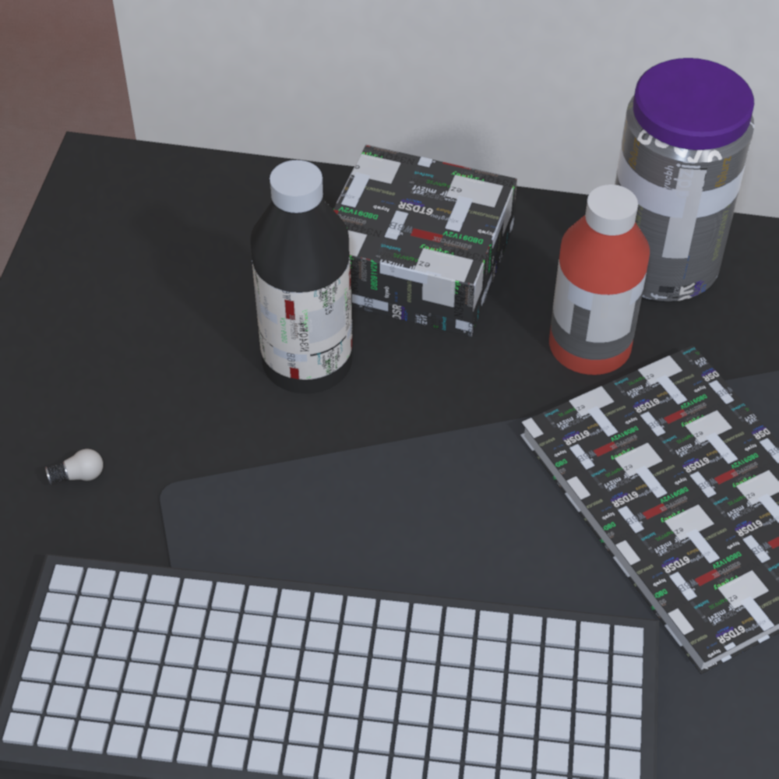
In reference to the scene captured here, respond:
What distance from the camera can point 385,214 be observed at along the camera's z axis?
1030 mm

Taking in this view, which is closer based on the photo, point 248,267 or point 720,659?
point 720,659

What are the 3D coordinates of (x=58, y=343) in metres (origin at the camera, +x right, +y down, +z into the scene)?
(-0.220, -0.031, 1.025)

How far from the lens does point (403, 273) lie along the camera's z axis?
3.287 feet

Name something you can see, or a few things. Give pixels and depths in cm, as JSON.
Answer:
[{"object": "bulb", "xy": [77, 467], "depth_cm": 94.2}, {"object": "jar", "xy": [685, 168], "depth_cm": 94.8}]

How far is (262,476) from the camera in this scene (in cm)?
95.5

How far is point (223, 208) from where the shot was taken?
110.5 cm

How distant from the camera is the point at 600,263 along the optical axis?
36.83 inches

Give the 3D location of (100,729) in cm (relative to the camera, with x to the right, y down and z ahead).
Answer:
(-15.5, 18.3, 82.9)

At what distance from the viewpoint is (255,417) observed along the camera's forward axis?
0.986m

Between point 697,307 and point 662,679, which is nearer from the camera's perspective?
point 662,679

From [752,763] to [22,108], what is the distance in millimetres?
1716

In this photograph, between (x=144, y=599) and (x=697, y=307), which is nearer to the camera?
(x=144, y=599)

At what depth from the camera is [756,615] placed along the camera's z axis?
877 millimetres

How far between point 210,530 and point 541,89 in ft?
1.693

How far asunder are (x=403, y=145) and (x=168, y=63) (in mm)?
210

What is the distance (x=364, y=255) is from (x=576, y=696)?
325 mm

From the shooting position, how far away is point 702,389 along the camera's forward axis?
98.0 cm
